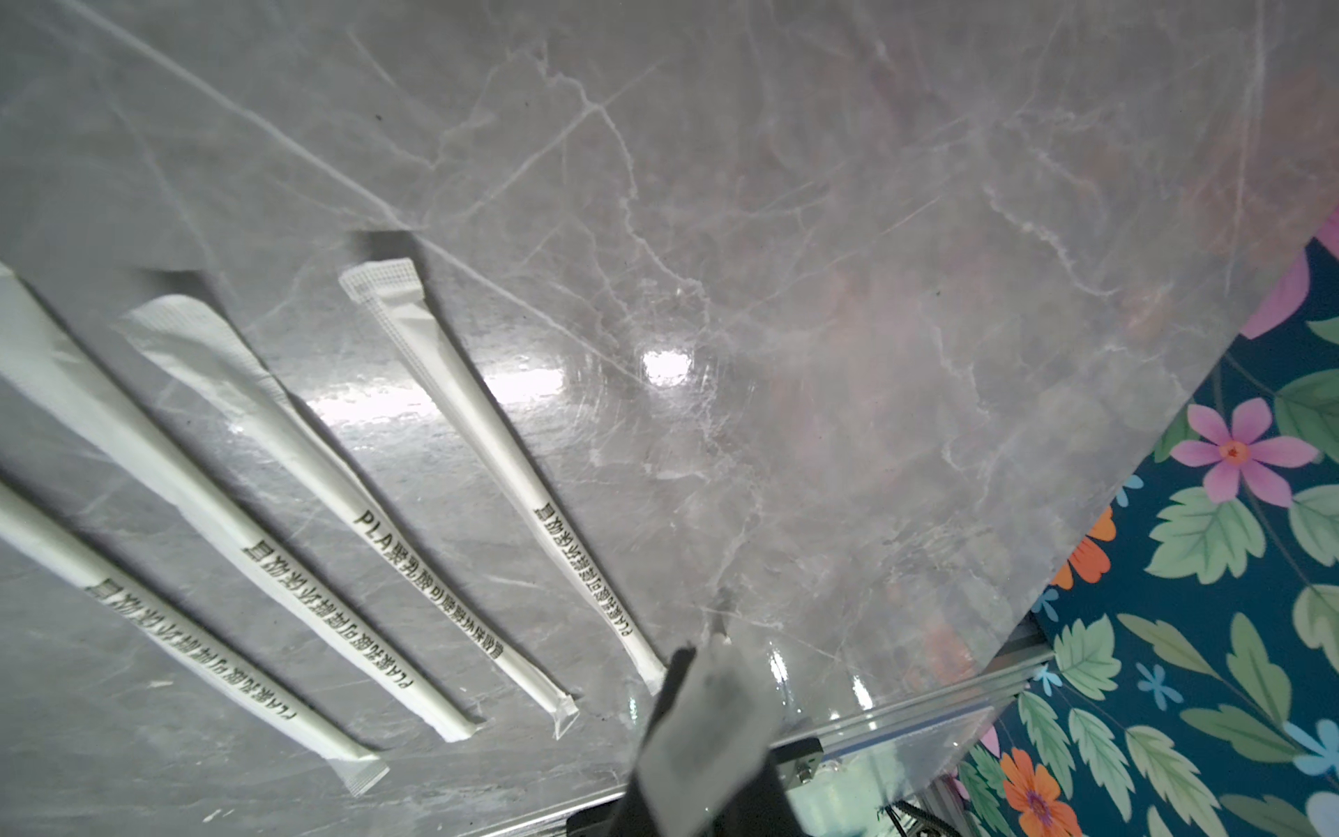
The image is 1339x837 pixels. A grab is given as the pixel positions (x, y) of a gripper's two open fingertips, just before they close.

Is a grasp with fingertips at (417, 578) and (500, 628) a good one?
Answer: No

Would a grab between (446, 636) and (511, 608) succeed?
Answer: Yes

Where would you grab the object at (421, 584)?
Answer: [[404, 626], [518, 584]]

